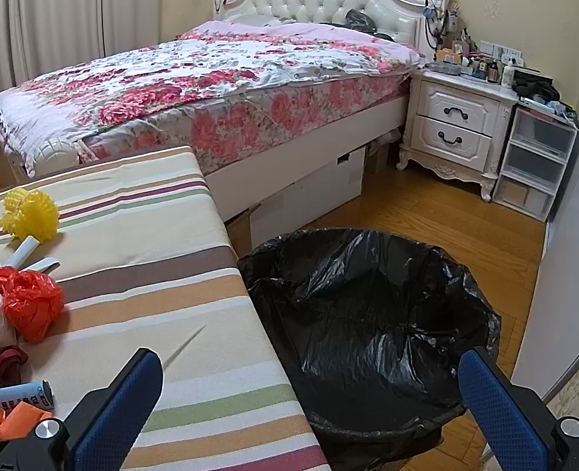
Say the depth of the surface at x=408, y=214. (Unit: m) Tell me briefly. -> It's about 1.50 metres away.
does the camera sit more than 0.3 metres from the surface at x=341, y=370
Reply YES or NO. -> YES
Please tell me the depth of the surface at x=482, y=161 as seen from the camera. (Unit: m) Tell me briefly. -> Close to 1.53 metres.
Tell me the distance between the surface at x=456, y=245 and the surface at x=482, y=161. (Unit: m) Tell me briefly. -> I'd say 0.53 metres.
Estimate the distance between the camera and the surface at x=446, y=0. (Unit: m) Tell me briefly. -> Estimated at 1.54 metres.
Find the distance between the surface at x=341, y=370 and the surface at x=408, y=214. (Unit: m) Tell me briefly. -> Just about 1.23 metres.
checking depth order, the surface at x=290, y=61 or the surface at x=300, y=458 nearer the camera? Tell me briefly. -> Pretty sure it's the surface at x=300, y=458.
